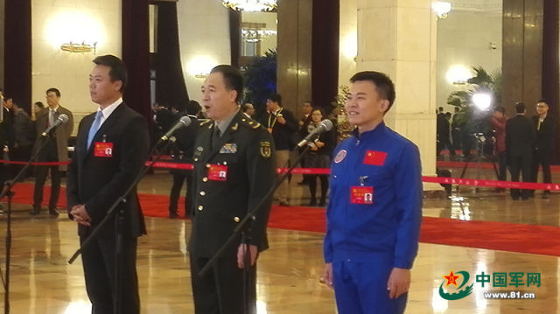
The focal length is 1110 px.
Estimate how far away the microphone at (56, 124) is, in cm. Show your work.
Edges: (44, 136), (66, 114)
Real size parallel to the image plane: about 18.5 cm
Size in the image = sqrt((66 - 44)^2 + (136 - 114)^2) = 31 px
Depth = focal length * real size / size in the image = 1110 * 18.5 / 31 = 662.4 cm
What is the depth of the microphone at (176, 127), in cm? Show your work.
Edges: (160, 139), (190, 118)
Real size parallel to the image plane: about 18.6 cm
Size in the image = sqrt((190 - 160)^2 + (139 - 118)^2) = 37 px
Depth = focal length * real size / size in the image = 1110 * 18.6 / 37 = 558.0 cm
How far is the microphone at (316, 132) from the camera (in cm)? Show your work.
Edges: (297, 145), (333, 123)
Real size parallel to the image plane: about 18.8 cm
Size in the image = sqrt((333 - 297)^2 + (145 - 123)^2) = 42 px
Depth = focal length * real size / size in the image = 1110 * 18.8 / 42 = 496.9 cm
